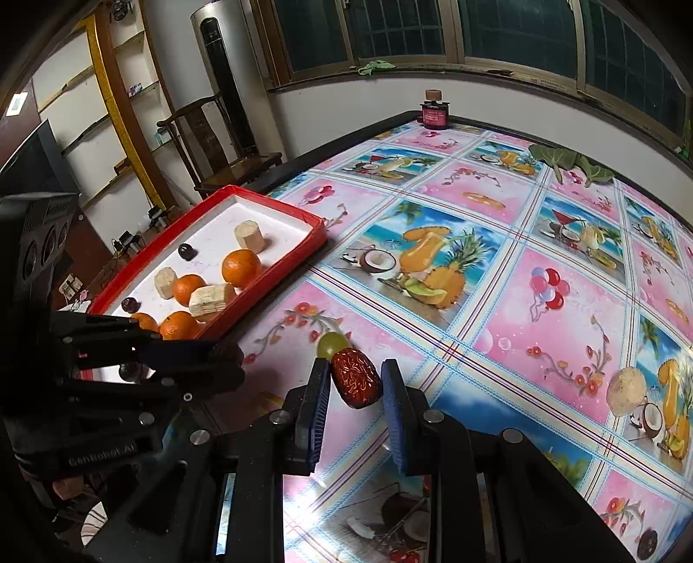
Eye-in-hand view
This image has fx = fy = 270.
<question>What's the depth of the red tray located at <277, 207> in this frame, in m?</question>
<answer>Approximately 0.277 meters.</answer>
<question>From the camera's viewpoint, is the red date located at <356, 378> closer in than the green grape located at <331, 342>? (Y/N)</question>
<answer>Y.</answer>
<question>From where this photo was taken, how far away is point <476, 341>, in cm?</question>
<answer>Somewhere near 17.0 centimeters.</answer>
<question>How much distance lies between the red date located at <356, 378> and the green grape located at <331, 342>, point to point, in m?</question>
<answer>approx 0.057 meters</answer>
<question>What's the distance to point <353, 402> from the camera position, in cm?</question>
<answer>Its depth is about 10.9 centimeters.</answer>
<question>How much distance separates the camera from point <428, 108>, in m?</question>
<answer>Roughly 0.439 meters from the viewpoint.</answer>
